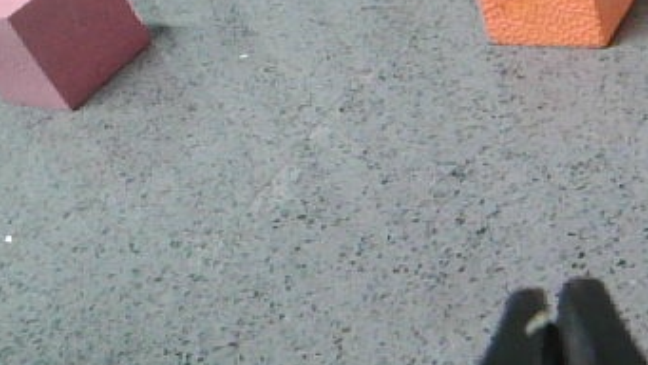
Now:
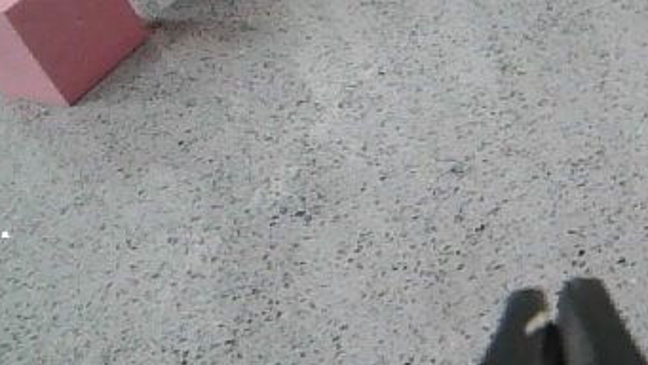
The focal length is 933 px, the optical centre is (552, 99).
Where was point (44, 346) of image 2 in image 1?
[47, 350]
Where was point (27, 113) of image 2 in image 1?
[30, 118]
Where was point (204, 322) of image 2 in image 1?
[206, 324]
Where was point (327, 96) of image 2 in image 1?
[328, 100]
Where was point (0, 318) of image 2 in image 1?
[4, 322]
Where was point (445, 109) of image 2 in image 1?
[446, 112]
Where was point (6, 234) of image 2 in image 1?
[9, 238]
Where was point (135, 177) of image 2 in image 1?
[138, 182]
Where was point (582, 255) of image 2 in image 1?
[582, 257]
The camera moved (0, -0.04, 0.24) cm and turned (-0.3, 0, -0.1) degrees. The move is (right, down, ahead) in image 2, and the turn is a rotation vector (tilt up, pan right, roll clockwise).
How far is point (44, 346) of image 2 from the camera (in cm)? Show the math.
In image 1: (47, 350)
Lens distortion: small
Without the rotation = (47, 350) rotated by (0.3, 0, 0.1) degrees = (47, 344)
Parallax in x = 47 - 44 = 3 px, too small to triangulate
Depth ≈ 34.2 cm
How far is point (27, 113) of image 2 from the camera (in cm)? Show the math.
In image 1: (30, 118)
Lens distortion: small
Without the rotation = (30, 118) rotated by (0.3, 0, 0.1) degrees = (30, 112)
Parallax in x = 30 - 27 = 3 px, too small to triangulate
Depth ≈ 47.3 cm
